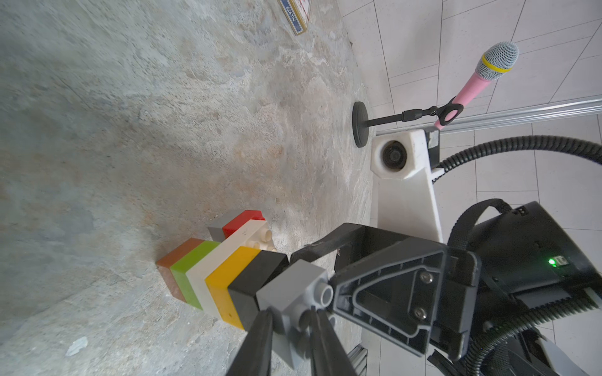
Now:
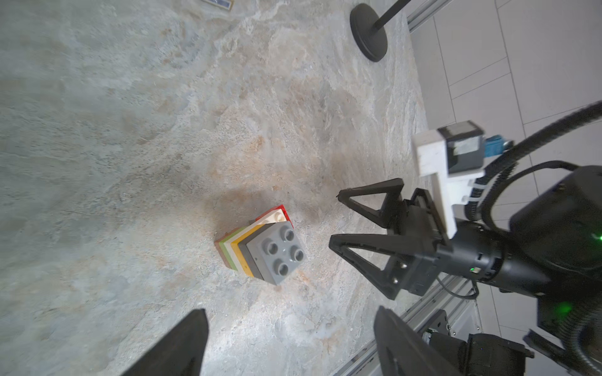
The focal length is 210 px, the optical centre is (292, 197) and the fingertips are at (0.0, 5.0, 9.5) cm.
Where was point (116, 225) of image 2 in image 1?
[117, 141]
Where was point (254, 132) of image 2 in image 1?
[279, 139]
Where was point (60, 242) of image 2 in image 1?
[26, 115]
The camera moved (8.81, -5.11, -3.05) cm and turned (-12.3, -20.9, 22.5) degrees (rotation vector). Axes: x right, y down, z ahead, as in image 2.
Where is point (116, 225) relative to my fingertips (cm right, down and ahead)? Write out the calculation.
Same point in image 1: (117, 141)
Lens distortion: small
Corrected for the turn = (117, 141) rotated by (12.3, 20.9, -22.5) degrees = (201, 156)
Disparity in x = 201 - 116 = 85 px
Pixels from centre = 201 - 292 = -91 px
Depth = (focal length * move right - pixels from centre * move ahead) / disparity = (210 * 8.81 - (-91) * (-3.05)) / 85 = (1850.1 - 277.55) / 85 = 1572.55 / 85 = 18.5 cm
Right of the camera: about -15.5 cm
Down from the camera: about 2.3 cm
Offset = (right, down, depth) - fingertips = (-15.5, 2.3, 18.5) - (0.0, 5.0, 9.5) = (-15.5, -2.7, 9.0) cm
Between the fingers? no
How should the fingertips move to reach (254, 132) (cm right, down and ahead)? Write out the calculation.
Same point in image 1: (279, 139)
Lens distortion: small
Corrected for the turn = (279, 139) rotated by (12.3, 20.9, -22.5) degrees = (324, 80)
Disparity in x = 324 - 254 = 70 px
Pixels from centre = 324 - 292 = 32 px
Depth = (focal length * move right - pixels from centre * move ahead) / disparity = (210 * 8.81 - 32 * (-3.05)) / 70 = (1850.1 - (-97.6)) / 70 = 1947.7 / 70 = 27.8 cm
Right of the camera: about -5.0 cm
Down from the camera: about -8.1 cm
Offset = (right, down, depth) - fingertips = (-5.0, -8.1, 27.8) - (0.0, 5.0, 9.5) = (-5.0, -13.1, 18.3) cm
Between the fingers? no
